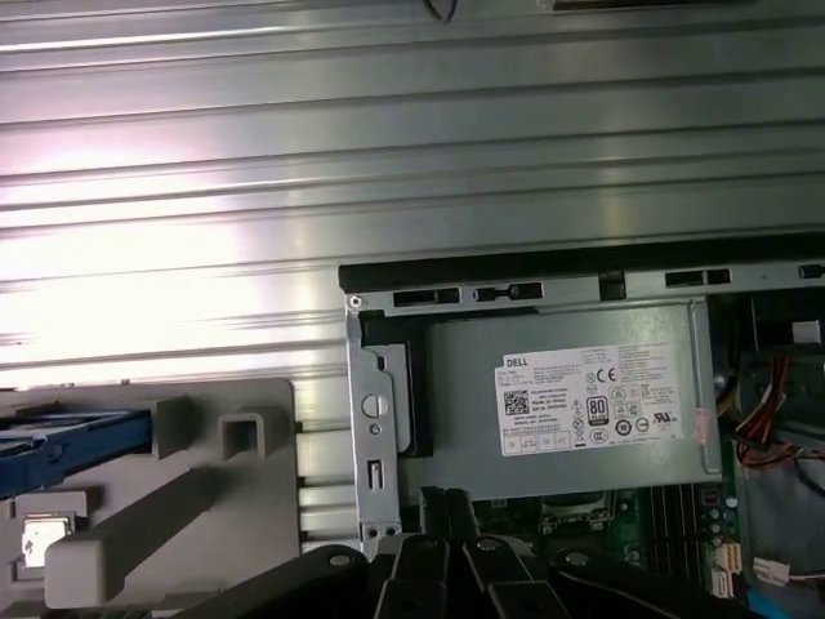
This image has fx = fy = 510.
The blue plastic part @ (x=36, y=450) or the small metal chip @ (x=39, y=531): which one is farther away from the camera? The small metal chip
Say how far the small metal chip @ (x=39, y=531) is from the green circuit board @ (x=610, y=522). 0.396m
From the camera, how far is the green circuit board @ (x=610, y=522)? 0.349m
